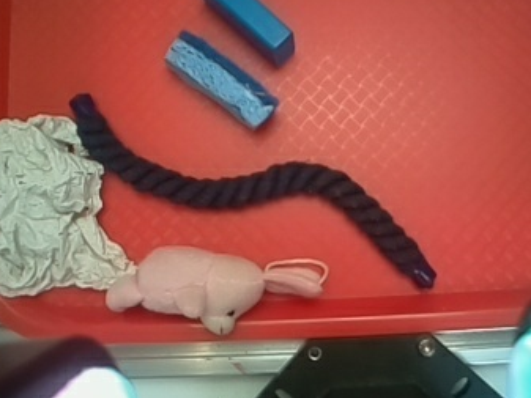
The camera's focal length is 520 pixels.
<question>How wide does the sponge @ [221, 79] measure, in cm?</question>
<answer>A grasp on the sponge @ [221, 79] requires a jaw opening of about 2.2 cm.</answer>
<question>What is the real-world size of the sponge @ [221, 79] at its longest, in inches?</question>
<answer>The maximum extent of the sponge @ [221, 79] is roughly 2.7 in.</answer>
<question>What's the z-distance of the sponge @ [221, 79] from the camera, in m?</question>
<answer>The range from the camera to the sponge @ [221, 79] is 0.282 m.</answer>
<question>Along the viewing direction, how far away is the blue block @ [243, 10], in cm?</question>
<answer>In this image, the depth of the blue block @ [243, 10] is roughly 28.2 cm.</answer>
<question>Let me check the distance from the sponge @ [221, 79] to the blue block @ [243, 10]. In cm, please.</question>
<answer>The estimated distance from the blue block @ [243, 10] to the sponge @ [221, 79] is 4.0 cm.</answer>
